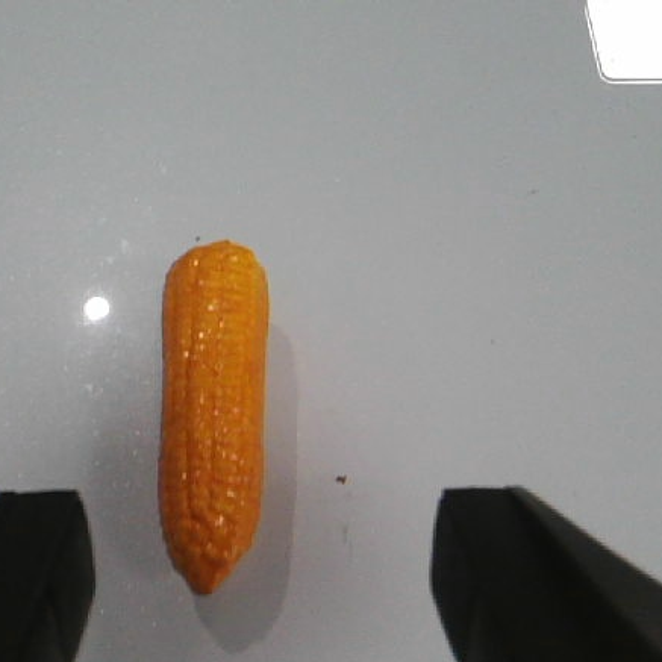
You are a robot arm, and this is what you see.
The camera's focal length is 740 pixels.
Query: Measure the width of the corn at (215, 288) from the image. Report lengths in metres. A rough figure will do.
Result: 0.04 metres.
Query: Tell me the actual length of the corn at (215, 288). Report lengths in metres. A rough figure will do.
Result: 0.14 metres.
